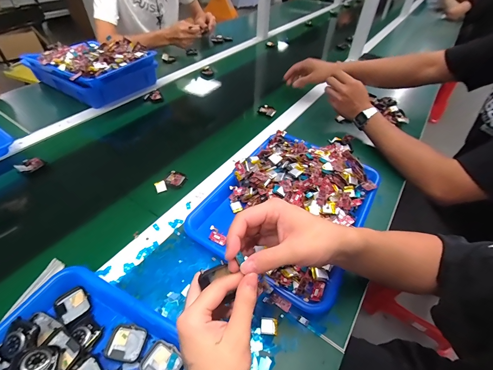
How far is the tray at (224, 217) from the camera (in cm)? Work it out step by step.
Edge pixels: (185, 219), (342, 281)
Real span ≈ 30.7 cm
Span in pixels = √((342 - 185)² + (281 - 219)²) = 169 px
Focal length ≈ 250 px
Depth = focal length · real span / span in pixels = 250 · 30.7 / 169 = 45.4 cm
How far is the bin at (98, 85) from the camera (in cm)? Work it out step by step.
Edge pixels: (35, 76), (155, 52)
Real span ≈ 37.1 cm
Span in pixels = √((155 - 35)² + (76 - 52)²) = 122 px
Depth = focal length · real span / span in pixels = 250 · 37.1 / 122 = 76.0 cm
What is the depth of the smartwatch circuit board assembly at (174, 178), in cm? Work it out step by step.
Edge pixels: (180, 172), (168, 186)
Real span ≈ 3.7 cm
Span in pixels = √((180 - 168)² + (186 - 172)²) = 18 px
Depth = focal length · real span / span in pixels = 250 · 3.7 / 18 = 51.4 cm
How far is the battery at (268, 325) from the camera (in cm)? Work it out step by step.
Edge pixels: (269, 317), (269, 335)
Real span ≈ 2.3 cm
Span in pixels = 335 - 317 = 18 px
Depth = focal length · real span / span in pixels = 250 · 2.3 / 18 = 31.9 cm
